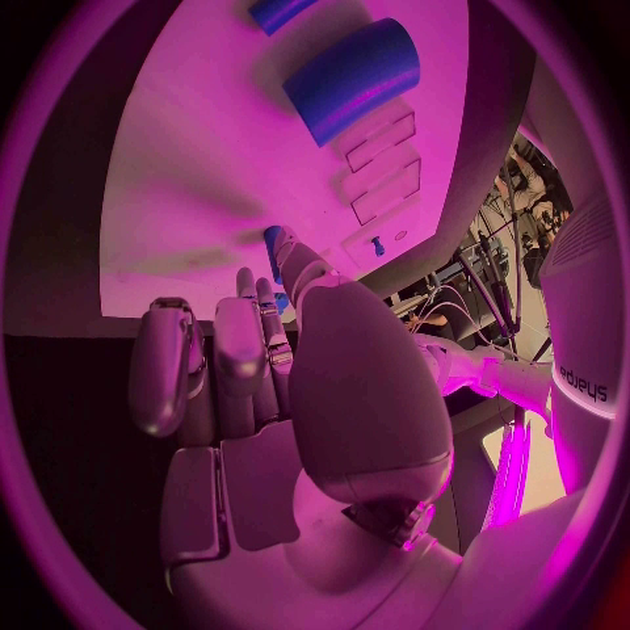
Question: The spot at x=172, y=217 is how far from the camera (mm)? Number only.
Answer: 97

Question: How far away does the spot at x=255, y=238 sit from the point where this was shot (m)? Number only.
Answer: 0.157

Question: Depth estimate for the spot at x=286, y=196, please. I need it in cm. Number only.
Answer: 12.8

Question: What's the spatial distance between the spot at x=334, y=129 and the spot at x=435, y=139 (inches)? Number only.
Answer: 5.0

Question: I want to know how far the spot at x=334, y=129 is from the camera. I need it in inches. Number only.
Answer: 2.5

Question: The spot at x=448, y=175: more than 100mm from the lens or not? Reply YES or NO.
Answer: YES.

